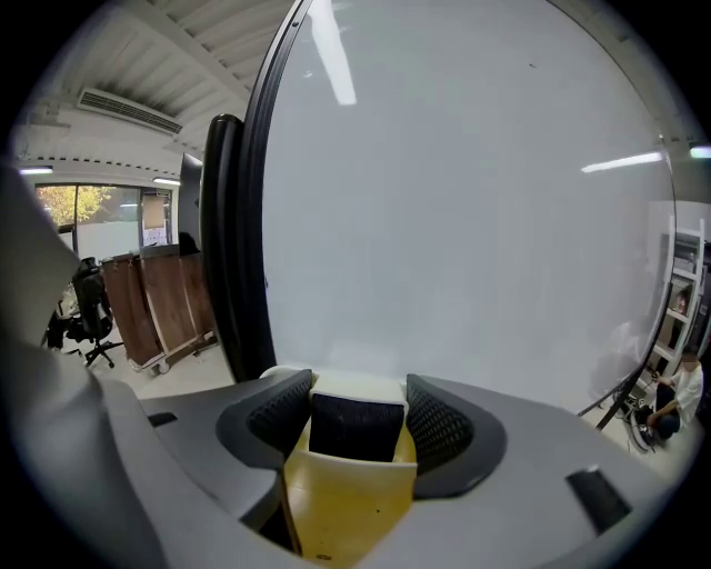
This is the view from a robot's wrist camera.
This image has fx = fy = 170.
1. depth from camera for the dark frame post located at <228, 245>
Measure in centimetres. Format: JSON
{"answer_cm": 8.7}
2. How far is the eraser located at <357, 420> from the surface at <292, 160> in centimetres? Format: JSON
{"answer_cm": 15.4}
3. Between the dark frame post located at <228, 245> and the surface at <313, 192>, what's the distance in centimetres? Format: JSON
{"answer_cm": 6.1}
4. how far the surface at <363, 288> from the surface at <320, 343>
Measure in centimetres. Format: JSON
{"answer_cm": 4.5}
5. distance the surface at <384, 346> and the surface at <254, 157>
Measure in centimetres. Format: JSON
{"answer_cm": 13.8}
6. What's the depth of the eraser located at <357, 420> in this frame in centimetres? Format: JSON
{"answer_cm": 8.1}
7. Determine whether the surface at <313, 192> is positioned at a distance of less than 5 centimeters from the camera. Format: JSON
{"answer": false}
